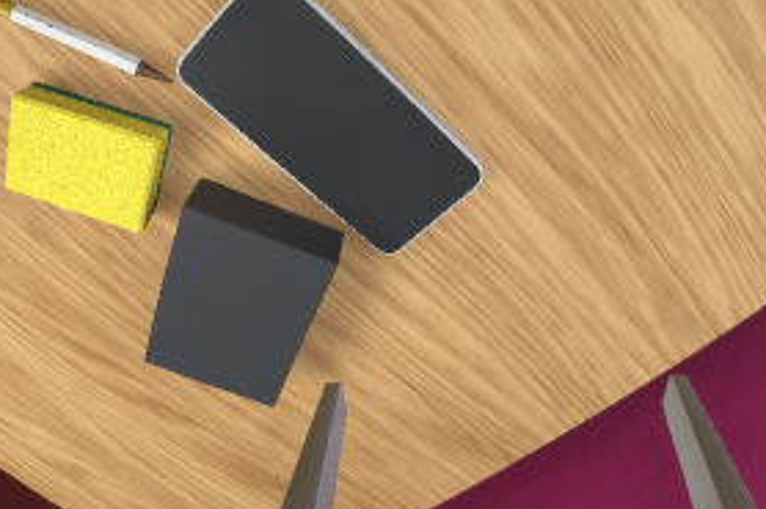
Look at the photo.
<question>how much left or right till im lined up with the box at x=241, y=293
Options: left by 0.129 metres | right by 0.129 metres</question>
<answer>left by 0.129 metres</answer>
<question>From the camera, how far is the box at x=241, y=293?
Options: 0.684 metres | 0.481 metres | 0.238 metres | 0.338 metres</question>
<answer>0.338 metres</answer>
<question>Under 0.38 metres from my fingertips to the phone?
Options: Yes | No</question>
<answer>Yes</answer>
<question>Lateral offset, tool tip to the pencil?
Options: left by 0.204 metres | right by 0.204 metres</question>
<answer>left by 0.204 metres</answer>
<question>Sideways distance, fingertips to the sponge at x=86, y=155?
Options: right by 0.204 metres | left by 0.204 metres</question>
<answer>left by 0.204 metres</answer>
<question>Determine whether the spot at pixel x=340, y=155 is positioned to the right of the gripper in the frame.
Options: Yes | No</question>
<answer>No</answer>
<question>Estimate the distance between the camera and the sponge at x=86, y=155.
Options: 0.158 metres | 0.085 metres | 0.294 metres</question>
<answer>0.294 metres</answer>
